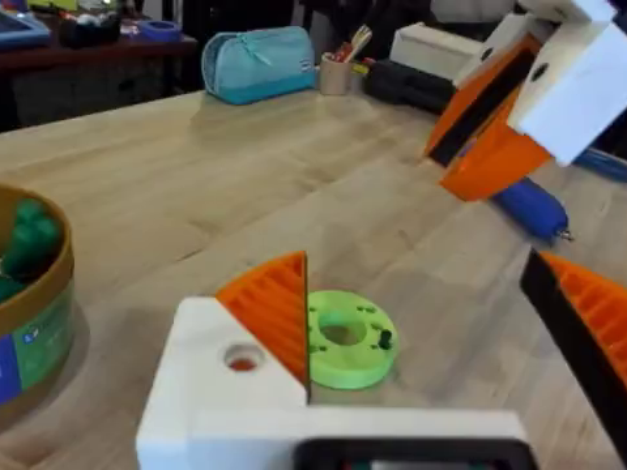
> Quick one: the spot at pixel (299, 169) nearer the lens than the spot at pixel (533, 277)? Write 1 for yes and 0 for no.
0
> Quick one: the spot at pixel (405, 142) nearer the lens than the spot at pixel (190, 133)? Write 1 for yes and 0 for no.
0
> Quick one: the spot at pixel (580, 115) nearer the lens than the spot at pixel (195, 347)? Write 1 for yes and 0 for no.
0
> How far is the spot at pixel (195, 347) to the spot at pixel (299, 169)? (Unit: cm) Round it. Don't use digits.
fifty-one centimetres
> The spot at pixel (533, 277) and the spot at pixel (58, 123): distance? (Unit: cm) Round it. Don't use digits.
sixty-one centimetres
